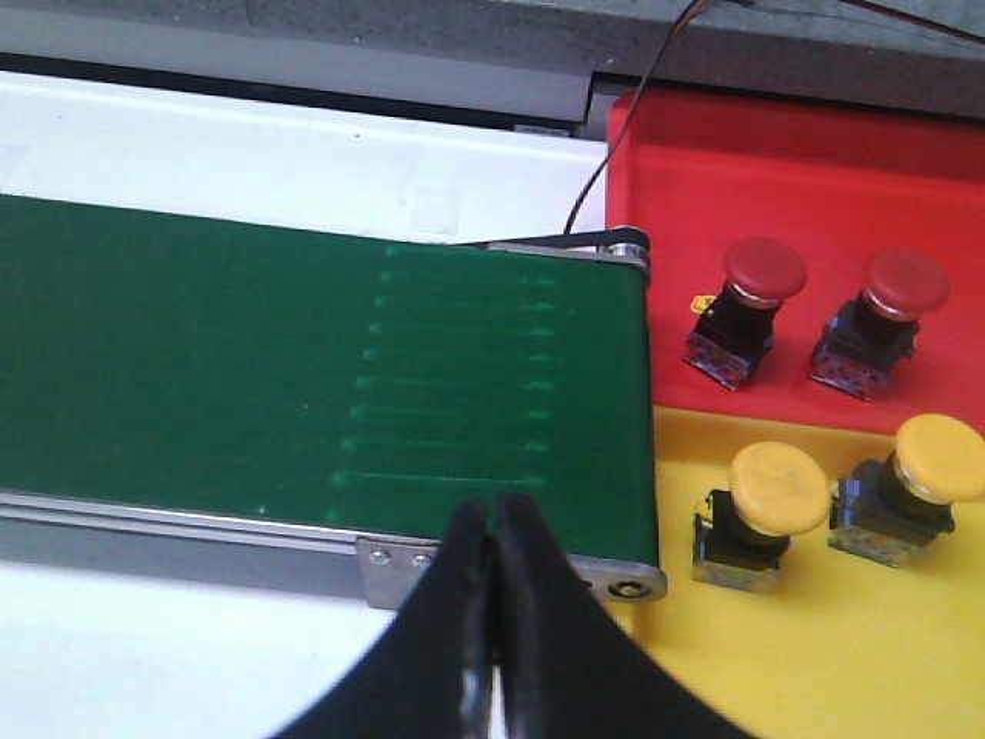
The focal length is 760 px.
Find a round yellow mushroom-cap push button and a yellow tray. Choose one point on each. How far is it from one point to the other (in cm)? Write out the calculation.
Round yellow mushroom-cap push button: at (777, 484), depth ≈ 28.8 cm
Yellow tray: at (864, 647), depth ≈ 32.8 cm
Difference across the image ≈ 9.3 cm
Depth difference = 32.8 - 28.8 = 4.0 cm
Straight-line distance = √(difference across the image² + depth difference²) = √(9.3² + 4.0²) = 10.1 cm
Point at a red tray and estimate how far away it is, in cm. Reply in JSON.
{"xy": [713, 170], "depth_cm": 51.6}
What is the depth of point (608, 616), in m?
0.081
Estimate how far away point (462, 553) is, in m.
0.094
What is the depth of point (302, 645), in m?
0.319
